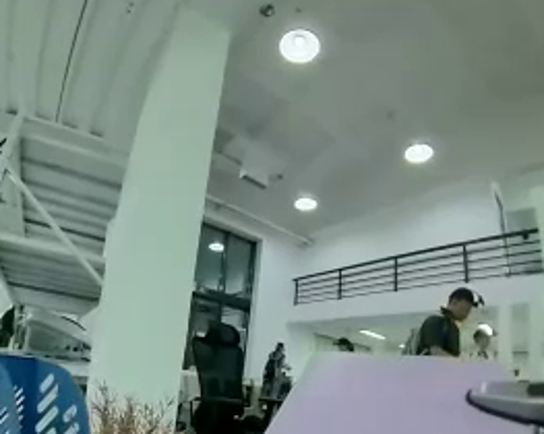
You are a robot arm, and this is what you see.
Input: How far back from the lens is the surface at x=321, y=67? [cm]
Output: 542.0cm
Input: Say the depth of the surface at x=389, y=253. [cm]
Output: 688.5cm
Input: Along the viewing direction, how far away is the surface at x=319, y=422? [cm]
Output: 25.2cm
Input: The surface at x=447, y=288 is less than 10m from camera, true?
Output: Yep
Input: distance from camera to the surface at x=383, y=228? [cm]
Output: 734.7cm
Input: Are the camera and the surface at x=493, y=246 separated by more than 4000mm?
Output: Yep
